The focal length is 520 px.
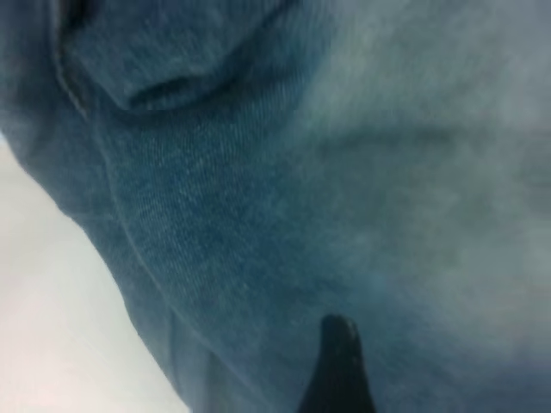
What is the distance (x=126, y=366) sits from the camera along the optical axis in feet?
0.760

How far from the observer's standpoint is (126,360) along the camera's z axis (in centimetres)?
23.2

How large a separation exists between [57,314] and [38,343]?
0.016 m

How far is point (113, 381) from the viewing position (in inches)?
9.15

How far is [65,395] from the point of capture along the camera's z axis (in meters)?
0.234

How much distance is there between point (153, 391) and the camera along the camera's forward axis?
23.2 cm

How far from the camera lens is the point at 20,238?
0.231m

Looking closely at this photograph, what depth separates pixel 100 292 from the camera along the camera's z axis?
23.1cm

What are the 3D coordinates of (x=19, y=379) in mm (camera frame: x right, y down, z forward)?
(-111, 75, 234)

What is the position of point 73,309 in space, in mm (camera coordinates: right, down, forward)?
(-87, 43, 232)

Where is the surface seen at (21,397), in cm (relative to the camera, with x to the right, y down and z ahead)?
(-11.1, 8.3, 23.5)

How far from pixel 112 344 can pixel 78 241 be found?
0.157ft

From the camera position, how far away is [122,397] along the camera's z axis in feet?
0.763

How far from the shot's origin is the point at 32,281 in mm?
232
